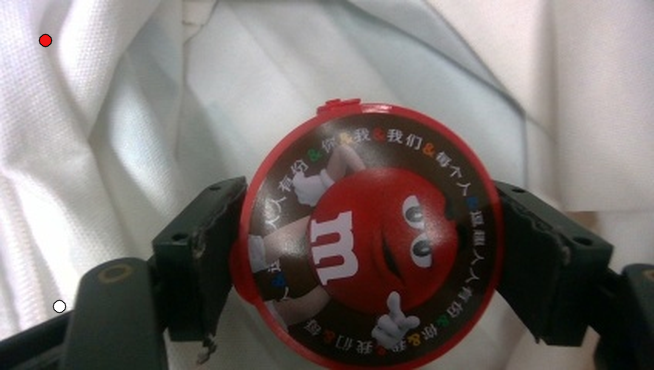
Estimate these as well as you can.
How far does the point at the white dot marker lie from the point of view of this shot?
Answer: about 3.5 in
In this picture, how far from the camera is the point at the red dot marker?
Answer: about 3.5 in
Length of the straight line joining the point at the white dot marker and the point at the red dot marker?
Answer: about 2.8 in
